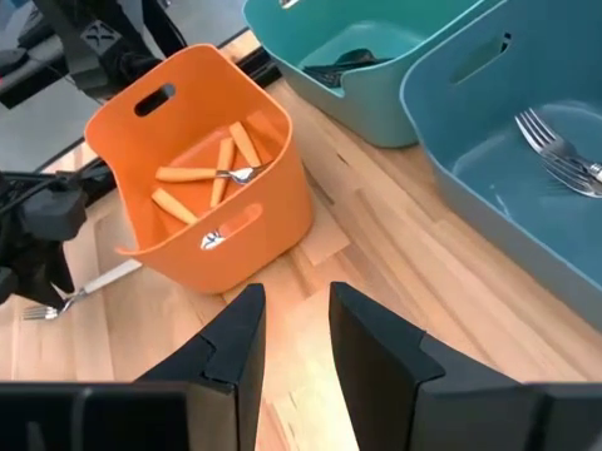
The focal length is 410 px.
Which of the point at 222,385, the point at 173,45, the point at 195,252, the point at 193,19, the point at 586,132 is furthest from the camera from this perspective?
the point at 193,19

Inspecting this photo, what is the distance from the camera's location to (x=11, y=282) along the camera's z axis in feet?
1.155

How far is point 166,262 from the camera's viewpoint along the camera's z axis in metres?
0.328

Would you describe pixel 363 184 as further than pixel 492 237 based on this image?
Yes

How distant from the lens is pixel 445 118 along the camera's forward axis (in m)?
0.350

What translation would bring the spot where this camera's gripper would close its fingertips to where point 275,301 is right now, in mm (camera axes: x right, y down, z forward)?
(-25, 53, 273)

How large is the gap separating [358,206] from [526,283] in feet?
0.523

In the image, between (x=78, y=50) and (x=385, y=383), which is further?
(x=78, y=50)

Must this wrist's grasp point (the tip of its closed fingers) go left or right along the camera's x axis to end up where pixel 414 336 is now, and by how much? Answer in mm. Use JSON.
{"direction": "right", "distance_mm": 20}

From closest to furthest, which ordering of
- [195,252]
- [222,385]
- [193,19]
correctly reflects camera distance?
[222,385]
[195,252]
[193,19]

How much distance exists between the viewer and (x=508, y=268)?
12.93 inches

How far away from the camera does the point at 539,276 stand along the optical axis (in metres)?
0.301

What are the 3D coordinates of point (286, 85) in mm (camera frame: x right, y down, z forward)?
(-22, -198, 573)

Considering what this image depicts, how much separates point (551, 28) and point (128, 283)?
1.564 feet

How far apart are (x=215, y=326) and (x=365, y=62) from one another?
0.513m

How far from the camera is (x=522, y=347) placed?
0.295 meters

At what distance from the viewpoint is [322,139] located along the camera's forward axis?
1.586 ft

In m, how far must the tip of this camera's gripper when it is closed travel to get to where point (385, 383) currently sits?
0.042

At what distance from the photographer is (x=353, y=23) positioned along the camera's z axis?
0.567 meters

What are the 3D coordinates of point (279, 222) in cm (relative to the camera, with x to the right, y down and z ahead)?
(-2.0, -0.3, 36.2)

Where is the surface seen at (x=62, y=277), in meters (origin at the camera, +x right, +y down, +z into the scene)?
(-0.280, 0.061, 0.448)

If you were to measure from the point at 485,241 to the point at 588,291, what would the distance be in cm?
10.7

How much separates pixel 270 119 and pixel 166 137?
0.171m

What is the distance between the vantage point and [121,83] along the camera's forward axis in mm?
479

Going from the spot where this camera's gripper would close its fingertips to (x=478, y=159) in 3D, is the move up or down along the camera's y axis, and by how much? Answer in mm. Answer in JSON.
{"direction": "up", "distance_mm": 79}

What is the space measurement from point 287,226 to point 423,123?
0.143 metres

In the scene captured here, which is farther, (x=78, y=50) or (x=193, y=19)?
(x=193, y=19)
